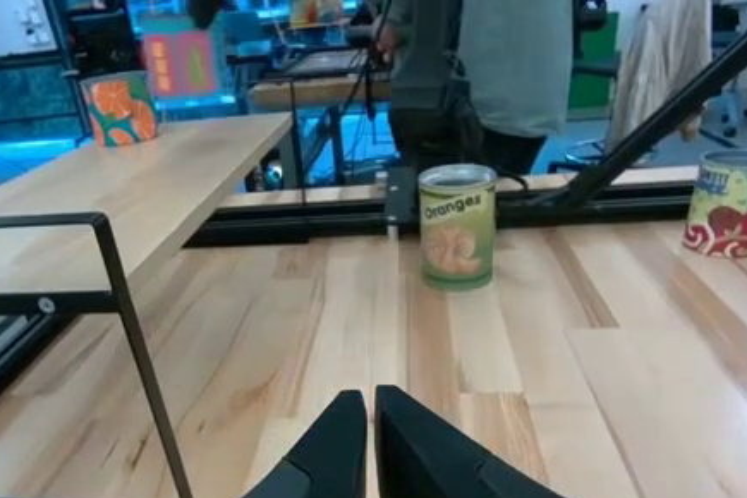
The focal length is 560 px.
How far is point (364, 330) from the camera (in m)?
0.468
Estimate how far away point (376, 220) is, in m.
0.641
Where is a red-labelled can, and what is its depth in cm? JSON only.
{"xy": [734, 200], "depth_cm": 48.9}
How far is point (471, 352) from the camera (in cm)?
42.6
